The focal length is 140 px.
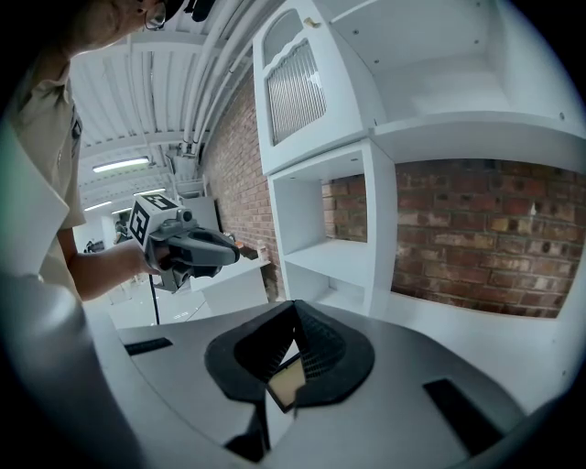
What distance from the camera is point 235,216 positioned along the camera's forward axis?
1.58m

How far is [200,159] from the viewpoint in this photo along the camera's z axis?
2.74 meters

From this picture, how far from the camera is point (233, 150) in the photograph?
1285 mm

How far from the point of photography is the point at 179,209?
201mm

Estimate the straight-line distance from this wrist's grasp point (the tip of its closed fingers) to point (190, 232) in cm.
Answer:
20.2

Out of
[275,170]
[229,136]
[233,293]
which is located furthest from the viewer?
[229,136]

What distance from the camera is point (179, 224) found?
0.19m

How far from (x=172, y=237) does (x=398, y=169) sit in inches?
24.54

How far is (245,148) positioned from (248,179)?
285 mm

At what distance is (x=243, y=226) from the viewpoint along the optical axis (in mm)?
1477

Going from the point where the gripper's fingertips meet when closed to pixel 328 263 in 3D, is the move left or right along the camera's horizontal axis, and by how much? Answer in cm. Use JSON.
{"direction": "right", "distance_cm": 9.4}

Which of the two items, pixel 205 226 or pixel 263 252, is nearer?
pixel 263 252

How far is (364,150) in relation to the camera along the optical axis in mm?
188

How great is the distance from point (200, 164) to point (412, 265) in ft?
13.76

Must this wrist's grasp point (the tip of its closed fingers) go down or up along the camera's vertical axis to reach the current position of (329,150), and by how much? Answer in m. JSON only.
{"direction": "up", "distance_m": 0.207}

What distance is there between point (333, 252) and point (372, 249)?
199mm

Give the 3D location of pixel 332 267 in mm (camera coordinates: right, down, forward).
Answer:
(94, 83, 326)

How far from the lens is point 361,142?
0.19m

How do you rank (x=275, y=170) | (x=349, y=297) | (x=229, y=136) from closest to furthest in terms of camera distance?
(x=275, y=170)
(x=349, y=297)
(x=229, y=136)

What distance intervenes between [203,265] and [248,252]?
1215 mm

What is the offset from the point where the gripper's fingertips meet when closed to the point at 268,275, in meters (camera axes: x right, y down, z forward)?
(-0.241, 0.355, 1.186)

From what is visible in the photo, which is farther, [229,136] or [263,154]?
[229,136]

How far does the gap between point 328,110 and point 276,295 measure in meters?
1.38

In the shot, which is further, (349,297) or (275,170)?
(349,297)

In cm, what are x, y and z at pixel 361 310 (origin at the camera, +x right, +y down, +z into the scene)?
(25.3, 29.2, 45.4)

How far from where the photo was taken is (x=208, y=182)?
94.63 inches

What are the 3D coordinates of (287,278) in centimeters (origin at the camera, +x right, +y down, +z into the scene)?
(-2.5, 15.1, 45.1)
